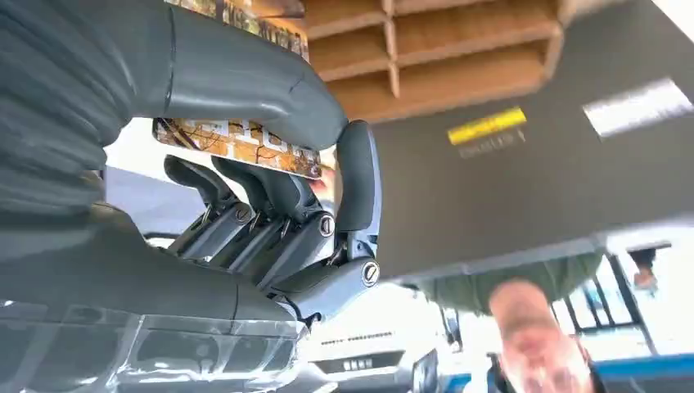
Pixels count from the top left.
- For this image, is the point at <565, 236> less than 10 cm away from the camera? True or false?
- False
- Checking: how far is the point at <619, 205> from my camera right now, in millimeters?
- Roughly 252 mm
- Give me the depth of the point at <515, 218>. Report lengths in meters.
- Roughly 0.287 m
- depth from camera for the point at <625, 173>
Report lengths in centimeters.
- Roughly 25.9 cm
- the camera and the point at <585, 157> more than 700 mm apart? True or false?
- False
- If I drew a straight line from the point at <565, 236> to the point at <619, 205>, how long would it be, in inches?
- Roughly 1.6 in
